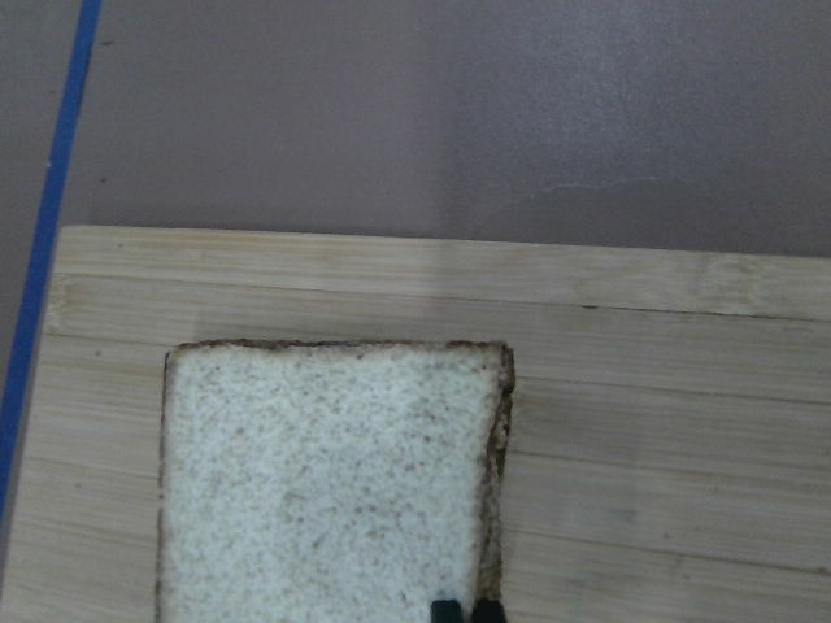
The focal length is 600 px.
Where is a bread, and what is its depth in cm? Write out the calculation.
Location: (333, 467)
Endpoints: (160, 482), (497, 482)
Size in pixels = 497 - 160 = 337 px
Physical size ~ 9.0 cm
Distance = focal length * physical size / size in pixels = 600 * 9.0 / 337 = 16.0 cm
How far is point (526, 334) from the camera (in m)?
0.18
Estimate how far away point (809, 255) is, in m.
0.19
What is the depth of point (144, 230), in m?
0.22
